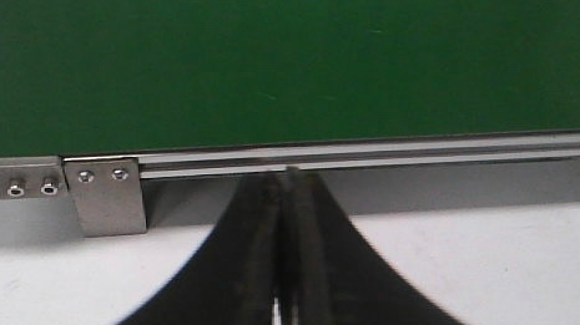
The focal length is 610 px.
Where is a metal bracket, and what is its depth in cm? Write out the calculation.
Position in the image: (105, 188)
Endpoints: (74, 201), (142, 191)
Size in pixels = sqrt((142 - 74)^2 + (201 - 191)^2) = 69 px
Real size: about 3.4 cm
Depth = focal length * real size / size in pixels = 610 * 3.4 / 69 = 30.1 cm
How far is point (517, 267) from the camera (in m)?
0.34
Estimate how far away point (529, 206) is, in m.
0.37
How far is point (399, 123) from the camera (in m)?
0.31
